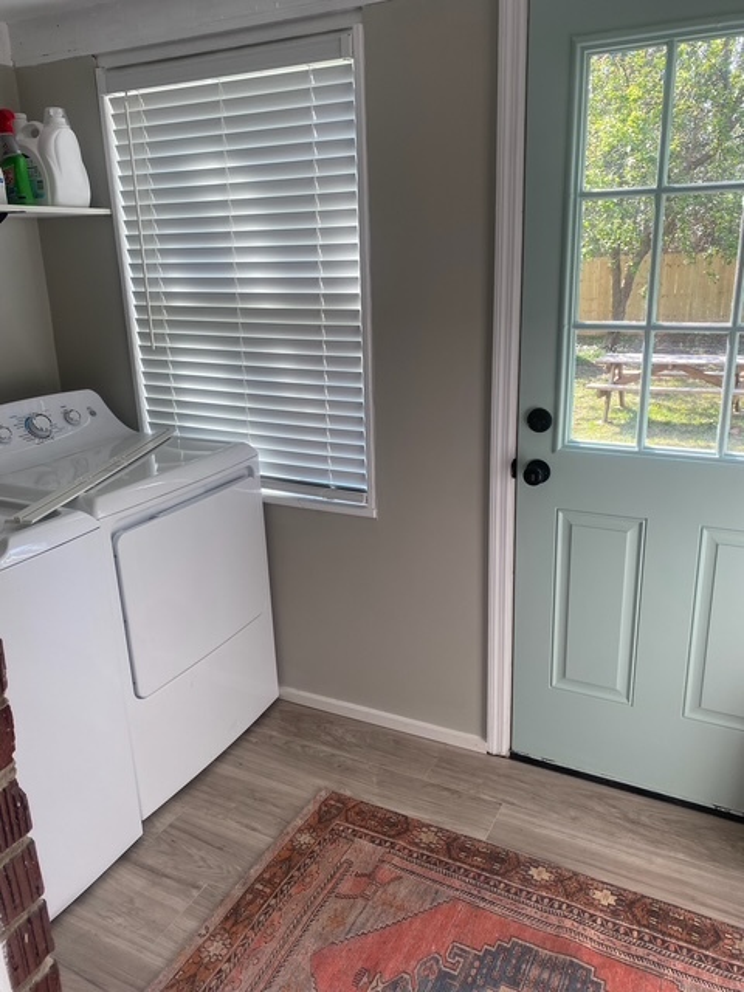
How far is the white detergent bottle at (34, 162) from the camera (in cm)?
226.9
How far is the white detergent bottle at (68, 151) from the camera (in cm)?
227.7
